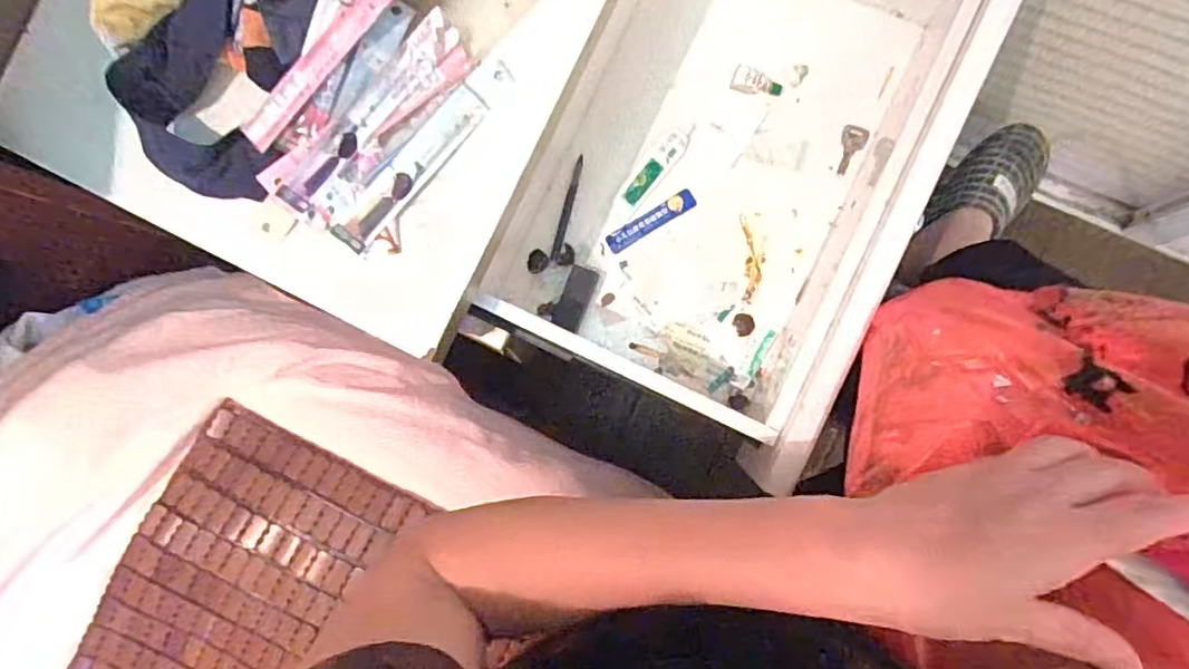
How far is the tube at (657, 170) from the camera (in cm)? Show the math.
Edge pixels: (691, 123), (624, 204)
Physical span ≈ 10.5 cm
Apparent span = √((691 - 624)² + (204 - 123)²) = 105 px
Focal length ≈ 620 px
Distance from the camera = focal length · physical span / apparent span = 620 · 10.5 / 105 = 62.0 cm
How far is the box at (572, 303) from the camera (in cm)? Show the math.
Edge pixels: (588, 268), (562, 328)
Physical span ≈ 6.6 cm
Apparent span = √((588 - 562)² + (328 - 268)²) = 65 px
Distance from the camera = focal length · physical span / apparent span = 620 · 6.6 / 65 = 63.0 cm
